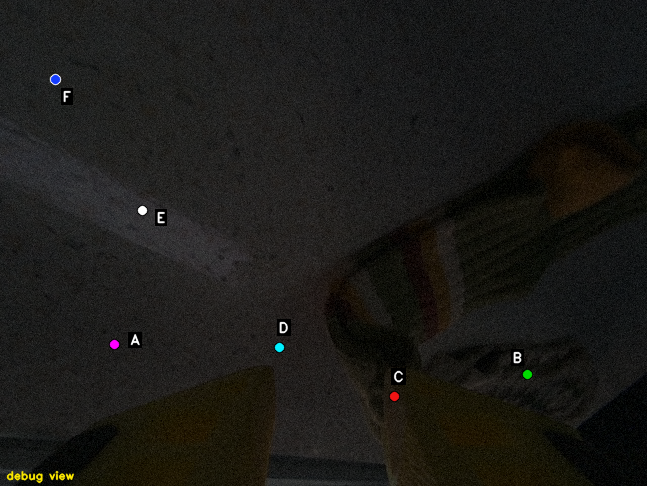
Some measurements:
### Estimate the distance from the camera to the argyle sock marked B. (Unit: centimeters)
The camera is separated from the argyle sock marked B by 35.1 cm.

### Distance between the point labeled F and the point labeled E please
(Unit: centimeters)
Taking depth into account, the point labeled F and the point labeled E are 4.2 cm apart.

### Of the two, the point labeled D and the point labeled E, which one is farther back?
Between the point labeled E and the point labeled D, the one that lies farther from the camera is the point labeled D.

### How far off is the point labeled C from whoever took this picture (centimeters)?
The distance from the camera to the point labeled C is 7.8 cm.

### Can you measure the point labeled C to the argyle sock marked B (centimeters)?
The straight-line distance between the point labeled C and the argyle sock marked B is 33.3 cm.

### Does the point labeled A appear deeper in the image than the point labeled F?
Yes.

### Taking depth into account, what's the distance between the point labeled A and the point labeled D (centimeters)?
Measured point to point, the point labeled A and the point labeled D are 7.4 cm apart.

